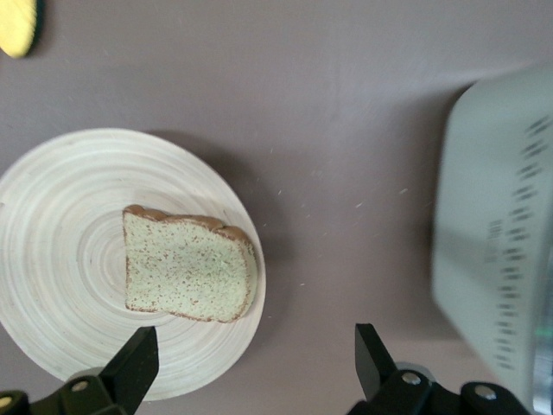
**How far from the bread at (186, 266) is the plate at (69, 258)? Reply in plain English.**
The actual distance between the plate at (69, 258) and the bread at (186, 266) is close to 141 millimetres.

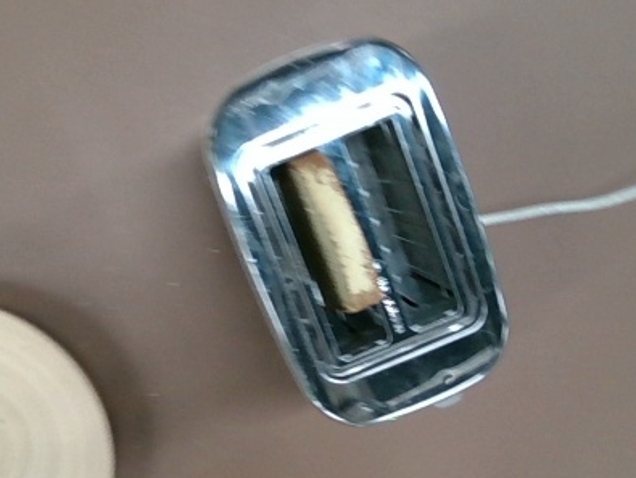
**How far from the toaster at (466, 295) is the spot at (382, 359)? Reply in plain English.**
The actual distance between the spot at (382, 359) and the toaster at (466, 295) is close to 75 millimetres.

